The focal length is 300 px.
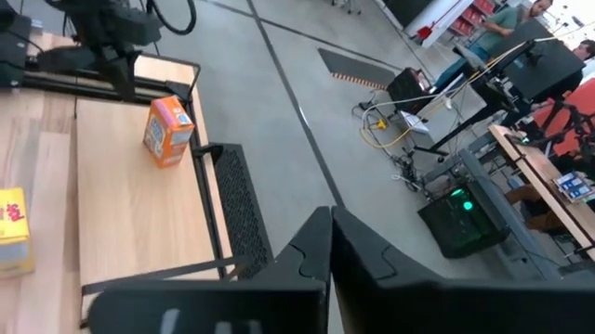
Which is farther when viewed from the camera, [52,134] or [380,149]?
[380,149]

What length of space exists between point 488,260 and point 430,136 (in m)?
1.374

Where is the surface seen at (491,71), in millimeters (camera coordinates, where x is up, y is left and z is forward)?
(821, -1578, 2486)

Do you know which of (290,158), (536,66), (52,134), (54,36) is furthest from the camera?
(536,66)

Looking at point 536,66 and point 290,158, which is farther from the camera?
point 536,66

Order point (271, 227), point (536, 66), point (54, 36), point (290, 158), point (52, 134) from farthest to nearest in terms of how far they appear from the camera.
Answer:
point (536, 66), point (290, 158), point (271, 227), point (54, 36), point (52, 134)

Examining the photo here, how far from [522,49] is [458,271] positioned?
1838mm

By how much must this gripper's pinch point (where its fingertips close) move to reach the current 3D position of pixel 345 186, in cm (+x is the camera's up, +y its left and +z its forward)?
(-9.9, -32.2, 217.4)

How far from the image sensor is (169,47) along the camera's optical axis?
2.167 meters

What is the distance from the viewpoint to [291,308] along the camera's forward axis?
3.5 cm

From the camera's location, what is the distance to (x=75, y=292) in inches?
17.45

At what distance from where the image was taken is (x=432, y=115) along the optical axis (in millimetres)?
3626

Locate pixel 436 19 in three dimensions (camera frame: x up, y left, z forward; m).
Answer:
(2.779, -2.488, 5.515)

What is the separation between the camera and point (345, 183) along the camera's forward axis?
90.77 inches

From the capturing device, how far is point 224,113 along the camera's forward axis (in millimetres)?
2069

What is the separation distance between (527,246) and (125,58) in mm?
2531

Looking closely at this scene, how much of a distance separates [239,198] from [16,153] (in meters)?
0.598

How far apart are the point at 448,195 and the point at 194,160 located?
2.267m

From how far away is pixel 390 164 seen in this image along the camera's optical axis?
2.805 m

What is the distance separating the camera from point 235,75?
7.776 ft

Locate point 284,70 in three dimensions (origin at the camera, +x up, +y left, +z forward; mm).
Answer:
(926, 159, 2774)

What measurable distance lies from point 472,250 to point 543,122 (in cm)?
127.8

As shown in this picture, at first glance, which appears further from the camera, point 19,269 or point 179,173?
point 179,173

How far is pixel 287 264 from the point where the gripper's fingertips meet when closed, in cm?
4.7

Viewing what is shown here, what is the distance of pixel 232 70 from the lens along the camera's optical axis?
7.858ft

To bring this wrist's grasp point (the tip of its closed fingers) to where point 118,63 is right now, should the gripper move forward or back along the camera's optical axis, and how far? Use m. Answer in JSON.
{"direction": "forward", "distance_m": 0.317}

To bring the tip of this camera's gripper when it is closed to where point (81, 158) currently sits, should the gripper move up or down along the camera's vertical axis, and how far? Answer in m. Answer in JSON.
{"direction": "up", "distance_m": 0.040}
